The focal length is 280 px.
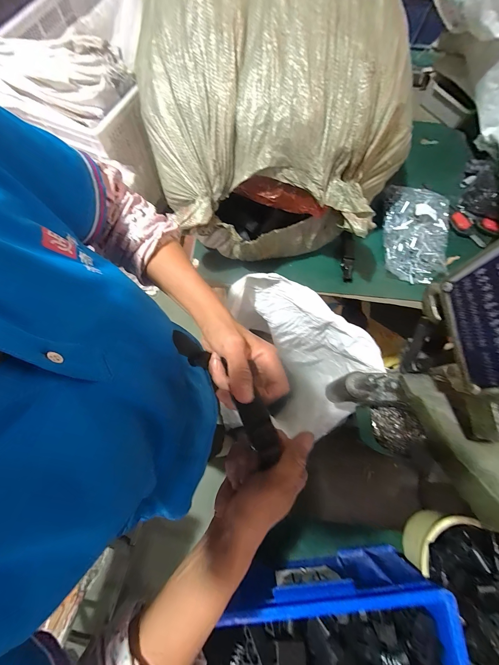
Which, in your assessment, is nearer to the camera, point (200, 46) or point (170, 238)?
point (170, 238)

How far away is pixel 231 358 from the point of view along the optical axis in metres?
0.27

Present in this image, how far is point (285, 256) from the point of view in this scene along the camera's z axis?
0.63 metres

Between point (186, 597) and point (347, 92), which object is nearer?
point (186, 597)

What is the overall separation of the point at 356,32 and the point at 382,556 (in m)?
0.77

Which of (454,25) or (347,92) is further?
(454,25)

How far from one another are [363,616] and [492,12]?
86.7cm

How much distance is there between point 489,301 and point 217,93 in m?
0.46

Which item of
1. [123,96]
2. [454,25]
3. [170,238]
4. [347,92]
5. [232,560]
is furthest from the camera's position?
[123,96]

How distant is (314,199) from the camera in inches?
18.97

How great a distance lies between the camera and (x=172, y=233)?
340 mm

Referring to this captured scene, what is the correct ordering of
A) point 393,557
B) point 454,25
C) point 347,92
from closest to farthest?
point 347,92 < point 393,557 < point 454,25

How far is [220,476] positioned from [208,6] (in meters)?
1.41

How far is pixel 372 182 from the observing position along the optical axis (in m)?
0.50

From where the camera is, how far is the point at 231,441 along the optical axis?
121.9 cm

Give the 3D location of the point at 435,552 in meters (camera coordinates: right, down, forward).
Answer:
(0.253, 0.299, 0.375)

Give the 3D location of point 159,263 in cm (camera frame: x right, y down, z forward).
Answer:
(-10.7, -8.2, 32.9)

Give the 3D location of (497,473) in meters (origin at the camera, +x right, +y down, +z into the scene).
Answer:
(0.133, 0.076, 0.148)

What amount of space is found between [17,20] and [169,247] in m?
1.20

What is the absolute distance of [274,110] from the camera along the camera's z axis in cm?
40.5

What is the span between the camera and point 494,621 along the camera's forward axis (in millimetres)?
338

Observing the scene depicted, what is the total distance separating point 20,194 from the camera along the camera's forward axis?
0.20 meters

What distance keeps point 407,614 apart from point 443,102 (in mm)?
942
